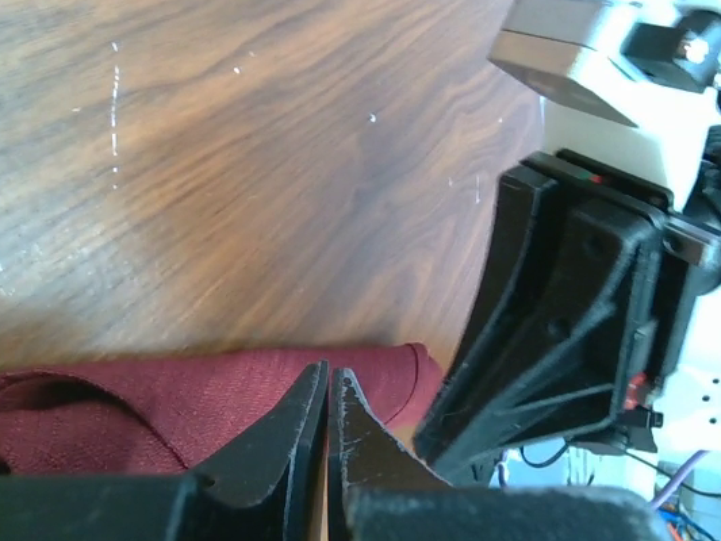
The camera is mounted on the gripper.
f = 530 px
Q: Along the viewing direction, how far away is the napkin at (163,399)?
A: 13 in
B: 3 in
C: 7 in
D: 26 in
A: C
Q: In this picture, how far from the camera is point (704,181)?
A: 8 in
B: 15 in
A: A
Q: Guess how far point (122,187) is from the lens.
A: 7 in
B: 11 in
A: A
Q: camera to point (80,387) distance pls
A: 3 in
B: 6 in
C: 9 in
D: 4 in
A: B
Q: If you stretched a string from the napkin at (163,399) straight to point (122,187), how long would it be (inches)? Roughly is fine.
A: 3 in
